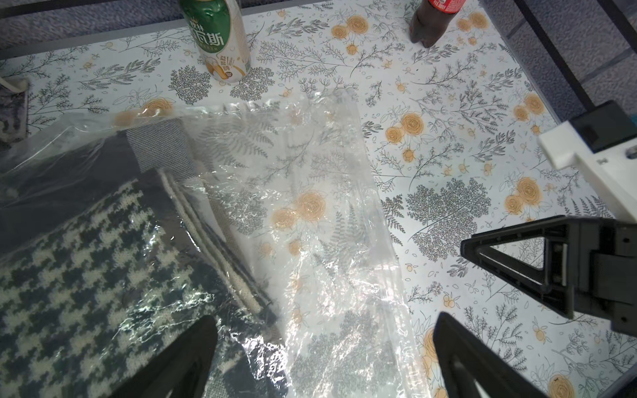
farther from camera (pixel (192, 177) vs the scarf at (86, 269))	pixel (192, 177)
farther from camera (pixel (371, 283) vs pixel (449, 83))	pixel (449, 83)
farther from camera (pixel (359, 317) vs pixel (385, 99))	pixel (385, 99)
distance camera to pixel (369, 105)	14.5 in
